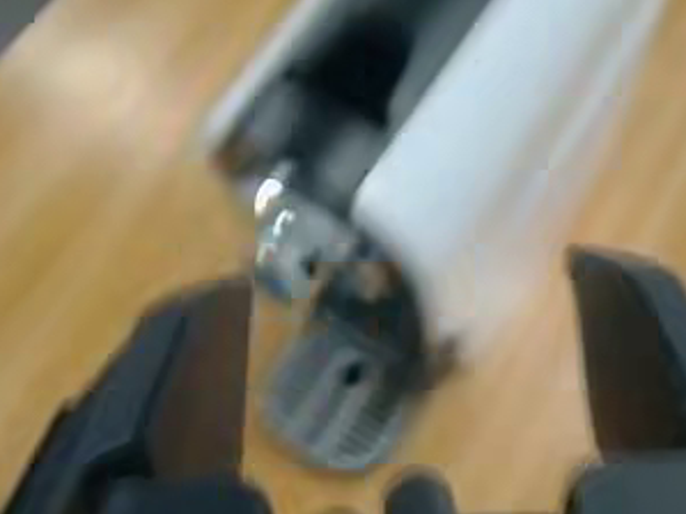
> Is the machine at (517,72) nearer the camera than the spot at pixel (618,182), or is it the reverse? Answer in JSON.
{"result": "machine at (517,72)"}
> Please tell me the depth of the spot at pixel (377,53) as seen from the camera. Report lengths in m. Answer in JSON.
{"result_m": 0.235}
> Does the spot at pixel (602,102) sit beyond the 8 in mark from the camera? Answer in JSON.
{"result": true}
